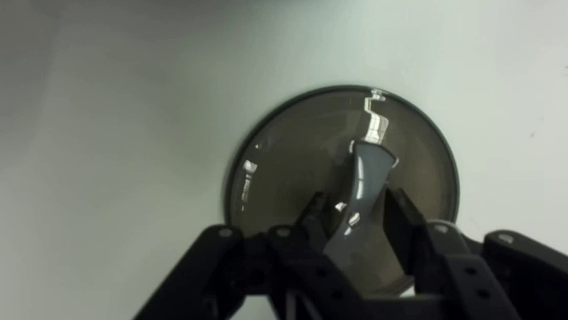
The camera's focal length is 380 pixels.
1. What's the distance to the lid seen at (298,148) from the camera position?
Options: 0.08 metres | 0.17 metres | 0.34 metres
0.17 metres
2. Quick one: depth of the grey strap handle seen at (372,165)?
Options: 0.09 metres | 0.03 metres | 0.05 metres | 0.17 metres
0.17 metres
3. Between the spot at pixel (132,314) and the lid seen at (298,148), how far is it?
Options: 0.18 metres | 0.12 metres
0.12 metres
4. depth of the spot at pixel (130,243)
Options: 0.38 metres | 0.83 metres | 0.18 metres | 1.79 metres
0.18 metres
5. How far is the grey strap handle seen at (372,165) to the spot at pixel (130,243)?
Options: 0.12 metres | 0.07 metres
0.12 metres
6. From the camera, how far is the spot at pixel (184,83)?
Options: 0.27 metres | 0.16 metres
0.16 metres
7. Check if the spot at pixel (554,274) is closer to camera than the spot at pixel (464,205).
Options: Yes | No
Yes
8. how far away is the spot at pixel (142,291) from the camera in this shot
Options: 0.18 metres | 0.41 metres | 0.61 metres | 0.27 metres
0.18 metres
